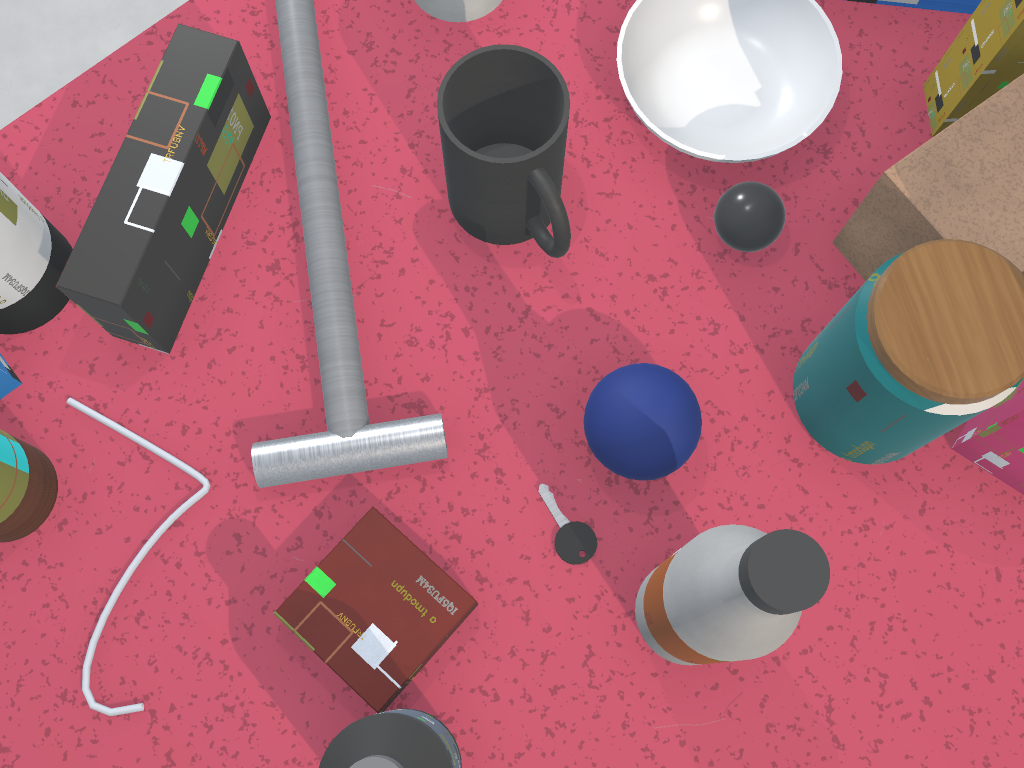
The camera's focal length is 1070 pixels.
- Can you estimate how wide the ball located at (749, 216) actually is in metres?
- 0.041 metres
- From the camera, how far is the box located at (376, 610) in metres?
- 0.586 metres
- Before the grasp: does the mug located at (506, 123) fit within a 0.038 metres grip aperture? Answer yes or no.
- no
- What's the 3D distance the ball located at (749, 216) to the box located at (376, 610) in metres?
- 0.314 metres
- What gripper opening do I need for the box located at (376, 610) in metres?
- 0.080 metres
